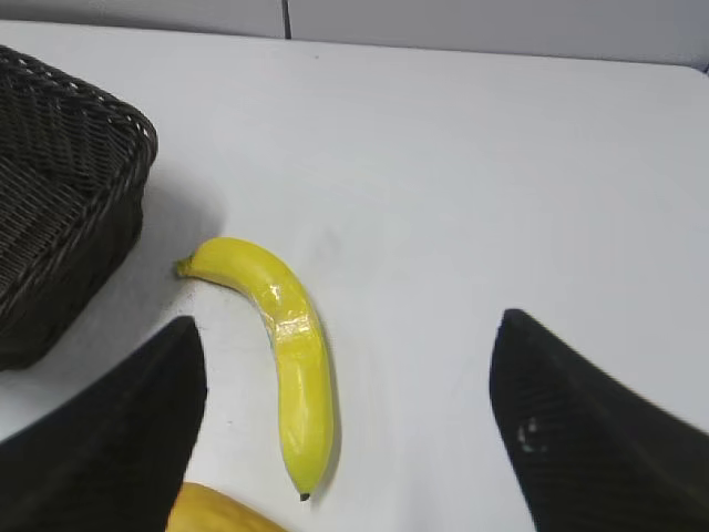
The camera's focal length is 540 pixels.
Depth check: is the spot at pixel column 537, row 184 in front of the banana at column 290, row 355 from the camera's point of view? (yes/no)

no

